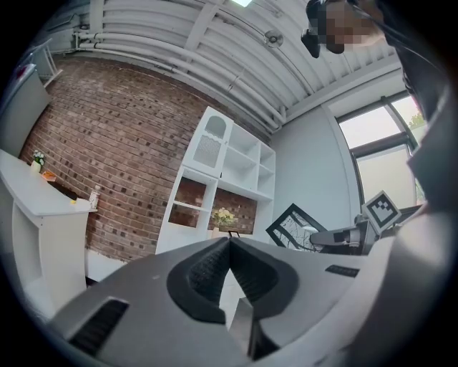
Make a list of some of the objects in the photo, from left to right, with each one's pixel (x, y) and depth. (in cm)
white flower vase: [215, 232], 85.9 cm
white shelf cabinet: [221, 153], 86.4 cm
yellow flower bouquet: [222, 216], 91.5 cm
black picture frame: [293, 208], 25.9 cm

